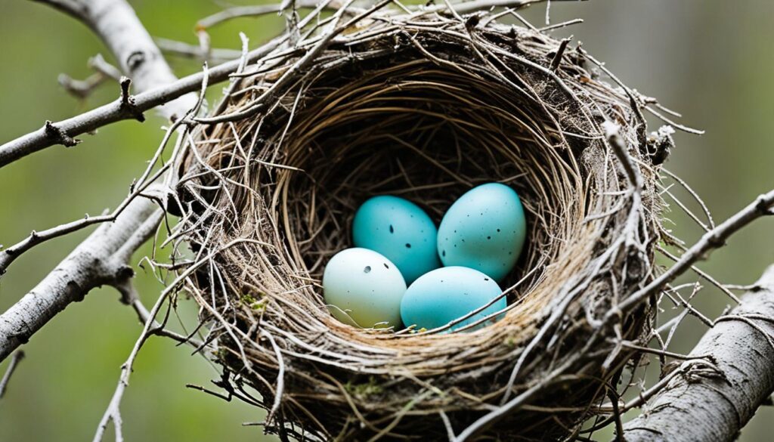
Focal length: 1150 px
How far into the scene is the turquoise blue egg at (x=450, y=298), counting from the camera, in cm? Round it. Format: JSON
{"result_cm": 30}
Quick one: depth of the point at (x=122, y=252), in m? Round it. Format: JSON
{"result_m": 0.32}
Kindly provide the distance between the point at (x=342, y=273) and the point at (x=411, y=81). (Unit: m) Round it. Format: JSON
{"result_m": 0.06}
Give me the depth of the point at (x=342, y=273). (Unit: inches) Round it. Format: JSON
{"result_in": 12}
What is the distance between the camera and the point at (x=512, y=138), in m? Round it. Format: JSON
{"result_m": 0.33}
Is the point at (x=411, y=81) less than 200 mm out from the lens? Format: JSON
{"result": false}
